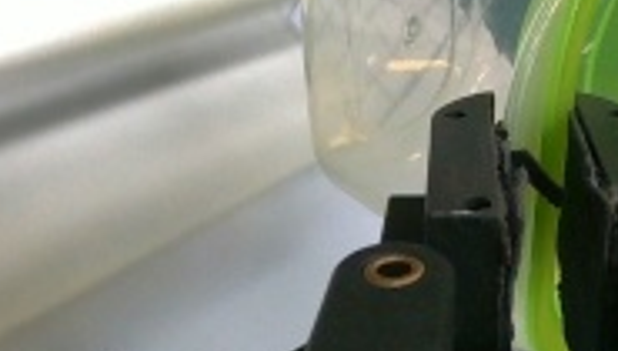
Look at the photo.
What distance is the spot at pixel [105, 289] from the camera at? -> 367 mm
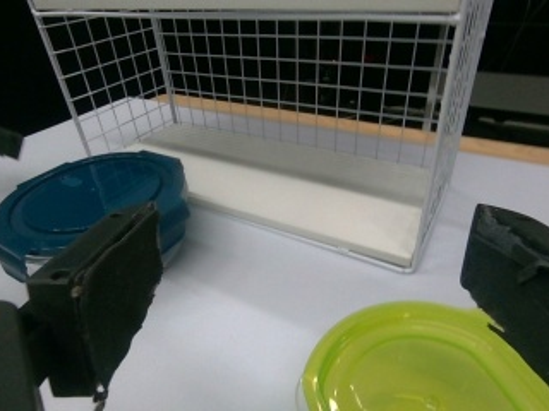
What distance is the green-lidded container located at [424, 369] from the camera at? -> 172 mm
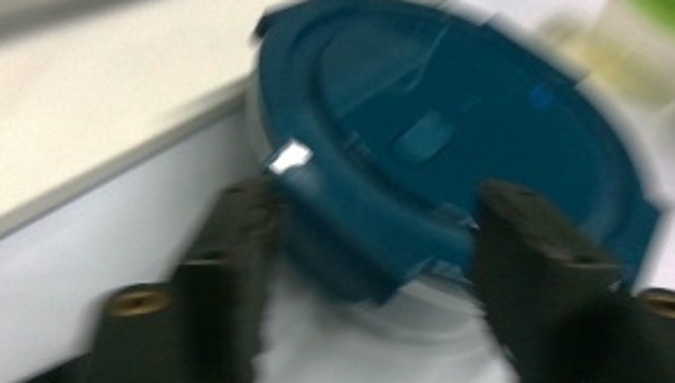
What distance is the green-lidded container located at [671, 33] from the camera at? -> 321 mm
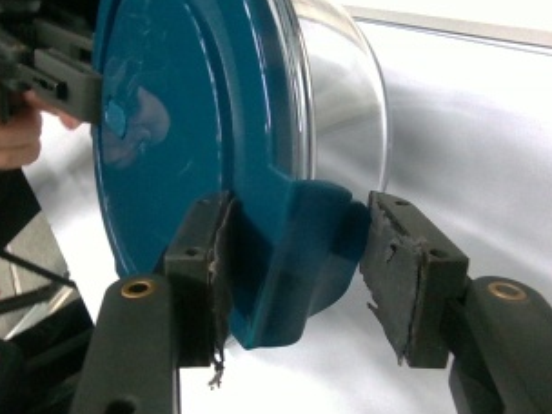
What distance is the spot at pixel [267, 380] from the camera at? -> 168 mm
